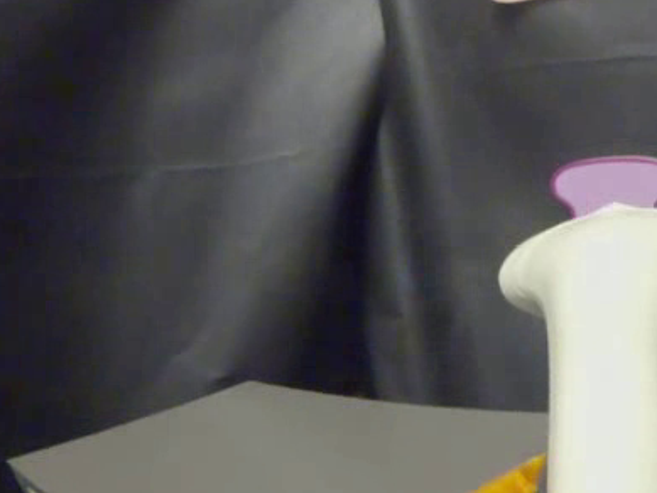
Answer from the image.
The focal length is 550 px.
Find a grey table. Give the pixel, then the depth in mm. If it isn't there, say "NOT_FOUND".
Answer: <276, 476>, 330 mm
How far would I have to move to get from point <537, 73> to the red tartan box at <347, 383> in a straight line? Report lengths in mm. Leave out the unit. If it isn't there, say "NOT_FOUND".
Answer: NOT_FOUND
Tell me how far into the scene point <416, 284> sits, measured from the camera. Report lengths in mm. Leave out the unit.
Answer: 676
